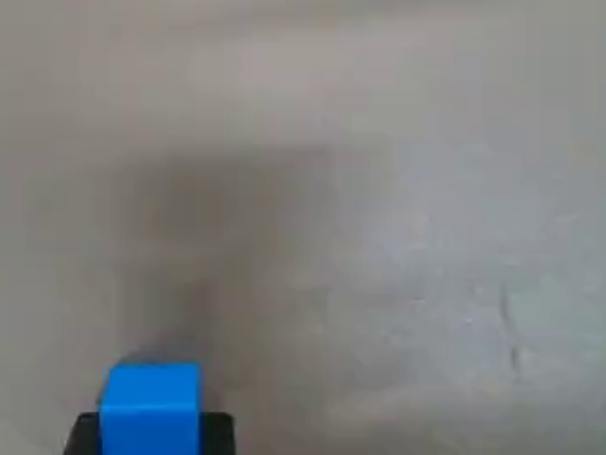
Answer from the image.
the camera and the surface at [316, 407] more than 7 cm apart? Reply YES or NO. YES
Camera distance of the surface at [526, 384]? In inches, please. About 6.6 in.
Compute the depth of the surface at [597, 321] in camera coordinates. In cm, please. About 16.8 cm.
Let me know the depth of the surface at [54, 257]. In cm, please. About 14.7 cm from the camera.
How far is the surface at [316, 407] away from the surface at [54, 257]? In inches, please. They're about 2.7 in apart.
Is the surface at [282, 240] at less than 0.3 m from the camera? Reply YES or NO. YES
